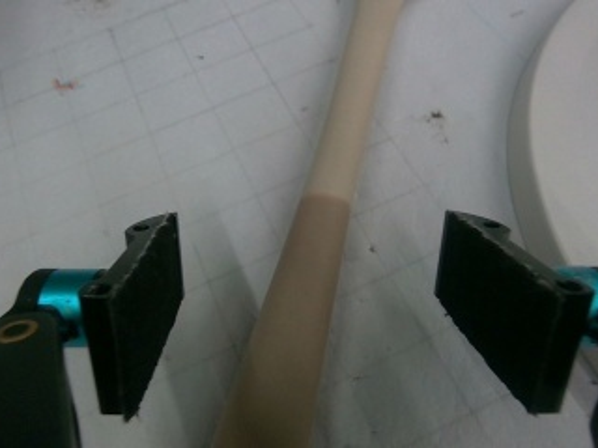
[INFO] camera depth of the surface at 324,379: 106 mm.
[INFO] est. distance the surface at 550,36 to the surface at 425,185: 65 mm.
[INFO] estimated 3D distance, the surface at 324,379 to the surface at 113,398: 57 mm.
[INFO] the surface at 550,36 vs the surface at 129,331 nearer: The surface at 129,331.
[INFO] the surface at 576,239 observed depth: 109 mm.
